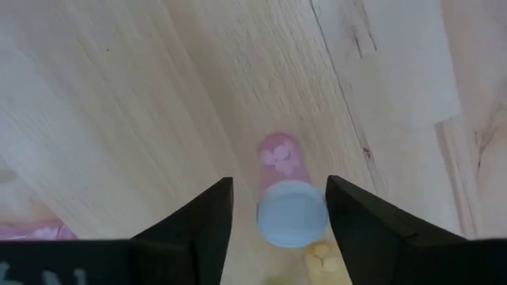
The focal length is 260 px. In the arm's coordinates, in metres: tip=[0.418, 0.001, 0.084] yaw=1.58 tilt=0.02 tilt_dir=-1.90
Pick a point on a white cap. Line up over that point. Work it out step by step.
White cap: at (292, 215)
Spot straight below the gripper: (280, 187)
Error right in the image ≈ 0.004 m
Error up in the image ≈ -0.004 m
Image right, in the arm's axes = (cos(yaw), sin(yaw)) = (cos(1.58), sin(1.58)) = (-0.009, 1.000)
Image up, in the arm's axes = (-sin(yaw), cos(yaw)) = (-1.000, -0.009)
Move = error right · image right + error up · image up = 0.004 · (-0.009, 1.000) + (-0.004) · (-1.000, -0.009) = (0.004, 0.004) m
Goal = tip + move = (0.418, 0.001) + (0.004, 0.004) = (0.422, 0.005) m
Distance to move = √(0.004² + 0.004²) = 0.006 m
Lined up to begin with (within 0.02 m)? 0.006 < 0.02, so yes
